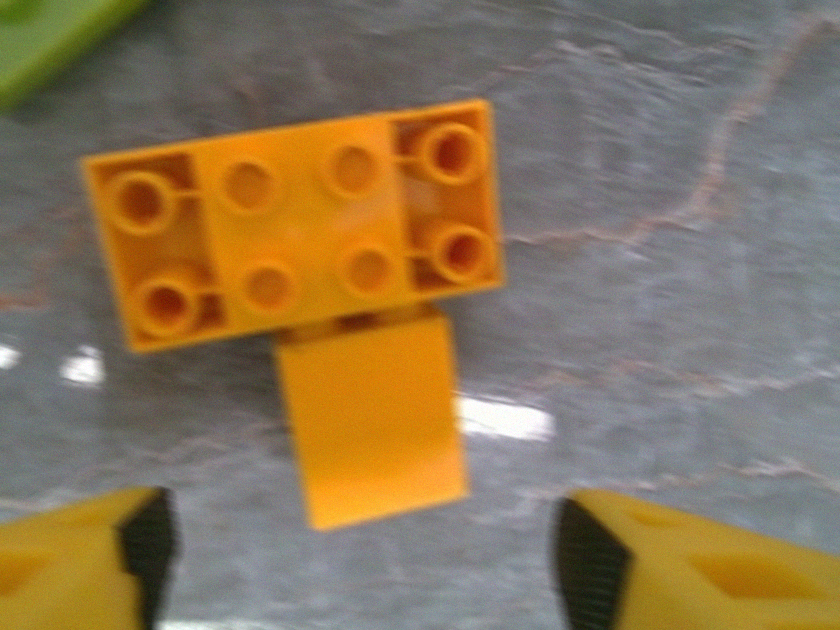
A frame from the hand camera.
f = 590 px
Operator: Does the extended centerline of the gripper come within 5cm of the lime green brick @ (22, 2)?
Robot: No
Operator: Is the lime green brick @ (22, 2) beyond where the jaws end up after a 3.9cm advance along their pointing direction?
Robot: No
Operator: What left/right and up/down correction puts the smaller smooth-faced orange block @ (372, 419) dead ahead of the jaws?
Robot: Right: 0.1cm, up: 0.5cm
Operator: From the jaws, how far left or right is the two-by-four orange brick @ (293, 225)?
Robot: Left: 1.1cm
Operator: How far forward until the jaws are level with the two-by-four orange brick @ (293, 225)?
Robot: Approximately 1.9cm
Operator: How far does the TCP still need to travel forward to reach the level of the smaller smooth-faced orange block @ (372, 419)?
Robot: Approximately 1.8cm
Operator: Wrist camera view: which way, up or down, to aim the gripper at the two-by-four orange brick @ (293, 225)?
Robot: Up
